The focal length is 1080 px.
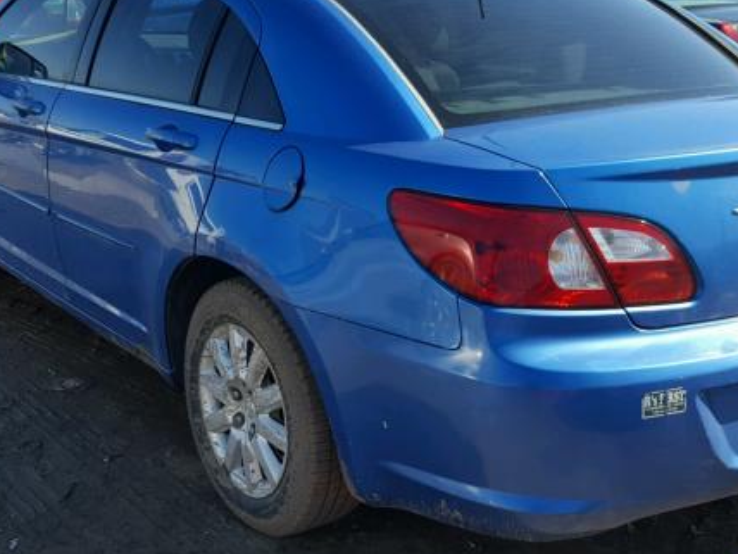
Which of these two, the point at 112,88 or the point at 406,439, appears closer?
the point at 406,439

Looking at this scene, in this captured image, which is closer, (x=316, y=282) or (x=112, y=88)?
(x=316, y=282)

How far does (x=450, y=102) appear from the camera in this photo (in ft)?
9.18

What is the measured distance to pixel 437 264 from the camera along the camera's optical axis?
2428 mm

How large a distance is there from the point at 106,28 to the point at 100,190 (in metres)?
0.63

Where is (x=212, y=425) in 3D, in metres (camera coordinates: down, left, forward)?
(0.45, 0.47, 3.31)

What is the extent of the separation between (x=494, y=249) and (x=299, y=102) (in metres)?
0.81

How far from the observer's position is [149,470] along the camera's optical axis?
3.59 meters

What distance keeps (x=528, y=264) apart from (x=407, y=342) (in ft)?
1.12

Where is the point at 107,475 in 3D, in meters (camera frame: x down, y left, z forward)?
(0.64, 0.85, 3.55)

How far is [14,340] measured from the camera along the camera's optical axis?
185 inches

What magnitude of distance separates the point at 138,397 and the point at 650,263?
236cm

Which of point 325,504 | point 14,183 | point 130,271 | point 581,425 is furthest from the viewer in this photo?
point 14,183

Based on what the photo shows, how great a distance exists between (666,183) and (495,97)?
639mm

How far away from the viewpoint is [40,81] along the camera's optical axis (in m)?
4.14

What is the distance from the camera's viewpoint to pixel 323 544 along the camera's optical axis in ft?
10.3

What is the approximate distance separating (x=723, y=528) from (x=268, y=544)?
1352mm

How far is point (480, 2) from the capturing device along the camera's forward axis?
3.26 meters

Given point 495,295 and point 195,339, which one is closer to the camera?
point 495,295

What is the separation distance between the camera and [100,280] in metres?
3.81

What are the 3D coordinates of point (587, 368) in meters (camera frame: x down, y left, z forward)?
(0.20, -0.47, 2.32)

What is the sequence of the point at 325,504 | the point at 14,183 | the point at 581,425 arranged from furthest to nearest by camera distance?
the point at 14,183 > the point at 325,504 > the point at 581,425

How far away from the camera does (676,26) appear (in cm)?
355
